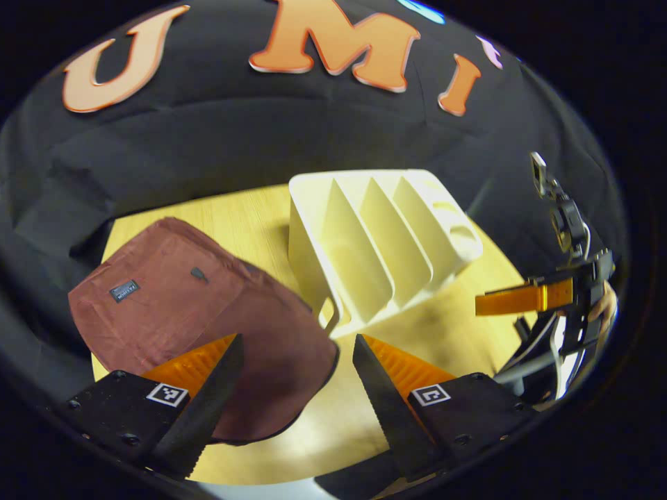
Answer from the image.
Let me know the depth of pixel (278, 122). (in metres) Approx. 0.404 metres.
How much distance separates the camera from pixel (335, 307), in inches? Approx. 10.5 inches.
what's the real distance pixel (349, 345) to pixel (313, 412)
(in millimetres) Approx. 145 millimetres.
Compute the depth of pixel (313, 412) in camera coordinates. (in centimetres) Approx. 25.7 centimetres.
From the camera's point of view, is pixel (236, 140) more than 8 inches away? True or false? True.
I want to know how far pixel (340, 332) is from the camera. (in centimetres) Approx. 36.2 centimetres.
